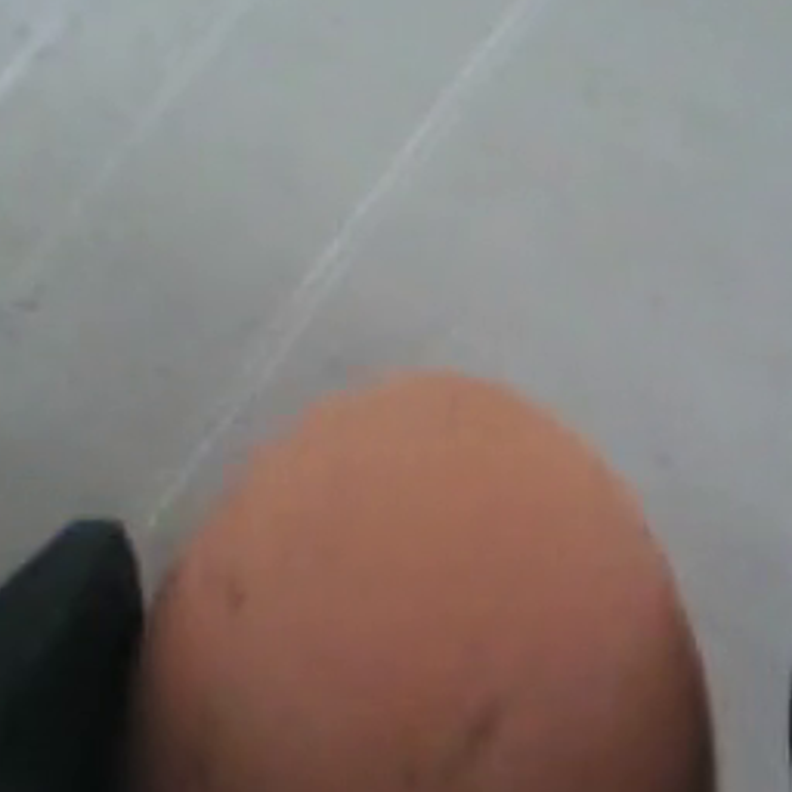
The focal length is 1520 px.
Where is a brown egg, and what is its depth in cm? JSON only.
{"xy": [422, 762], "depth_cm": 9.3}
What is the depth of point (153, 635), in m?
0.104
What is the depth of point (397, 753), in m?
0.093
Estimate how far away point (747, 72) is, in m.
0.159
